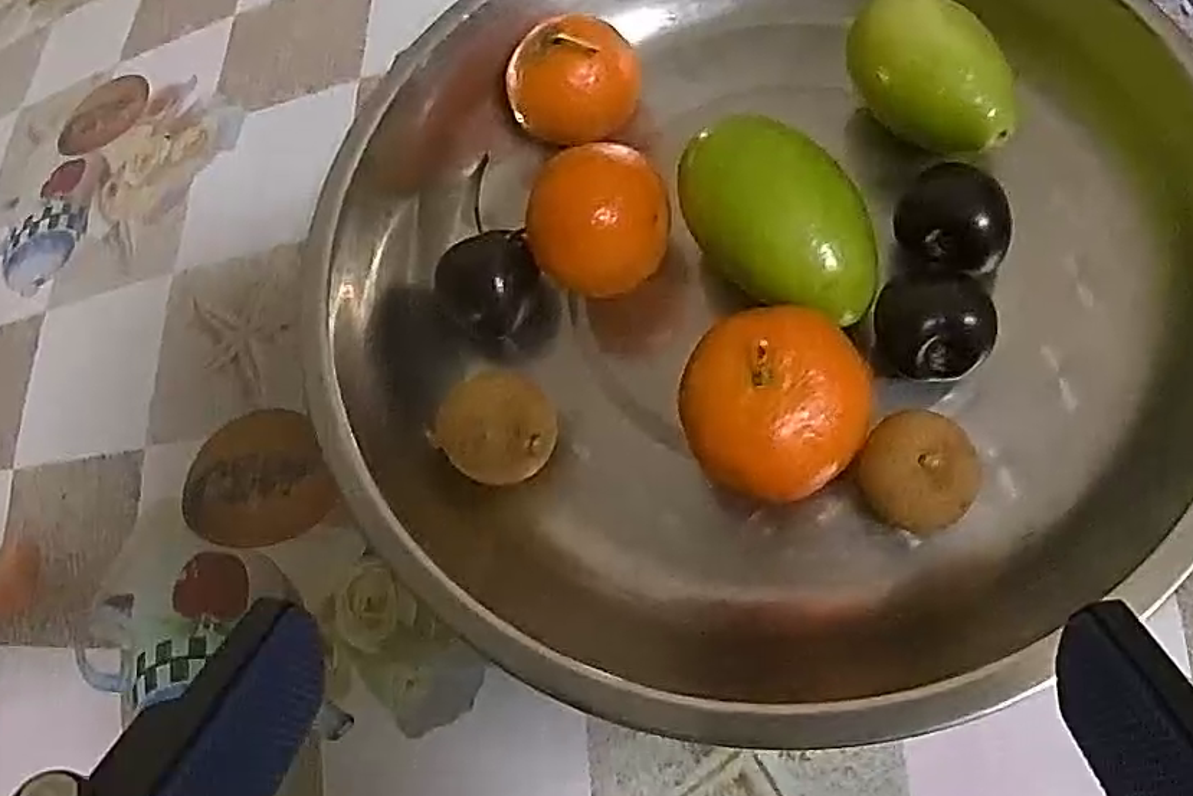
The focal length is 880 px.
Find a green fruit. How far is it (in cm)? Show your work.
Position in the image: (772, 207)
Endpoints: (696, 135), (868, 307)
Span in the image = sqrt((868 - 696)^2 + (307 - 135)^2) = 243 px
Physical span ≈ 5.6 cm
Depth = focal length * physical span / span in the image = 880 * 5.6 / 243 = 20.3 cm
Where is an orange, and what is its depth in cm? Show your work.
Position in the image: (772, 389)
Endpoints: (678, 404), (872, 404)
Span in the image = 872 - 678 = 194 px
Physical span ≈ 3.9 cm
Depth = focal length * physical span / span in the image = 880 * 3.9 / 194 = 17.7 cm
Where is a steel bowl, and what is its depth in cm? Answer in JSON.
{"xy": [635, 590], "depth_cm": 19.1}
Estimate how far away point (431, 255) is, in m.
0.232
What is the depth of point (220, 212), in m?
0.265
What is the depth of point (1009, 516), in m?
0.186
